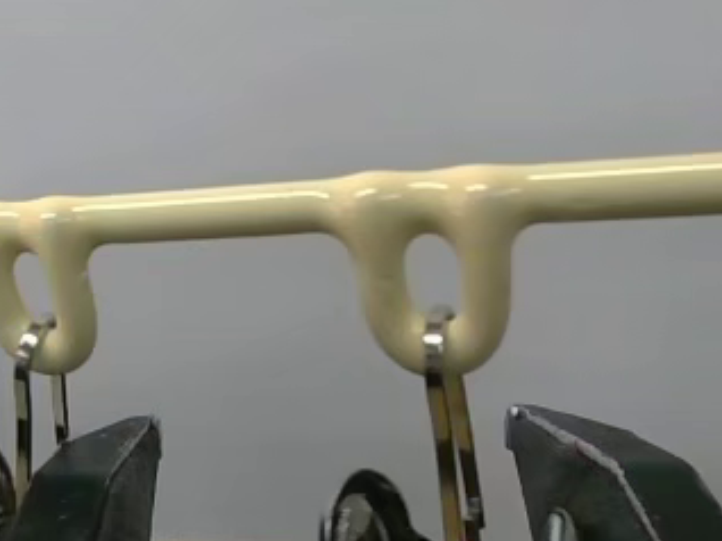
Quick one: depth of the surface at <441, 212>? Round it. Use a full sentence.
The distance between the lens and the surface at <441, 212> is 10 centimetres.

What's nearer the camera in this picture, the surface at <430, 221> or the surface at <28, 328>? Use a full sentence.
Looking at the surface at <430, 221> and the surface at <28, 328>, the camera sits closer to the surface at <430, 221>.

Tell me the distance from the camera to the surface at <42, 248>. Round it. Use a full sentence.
The distance from the camera to the surface at <42, 248> is 11 centimetres.

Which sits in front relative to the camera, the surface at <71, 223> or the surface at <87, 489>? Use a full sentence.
Between the surface at <71, 223> and the surface at <87, 489>, the lens is nearest to the surface at <87, 489>.

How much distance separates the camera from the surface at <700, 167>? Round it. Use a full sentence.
Relative to the camera, the surface at <700, 167> sits at a depth of 10 centimetres.

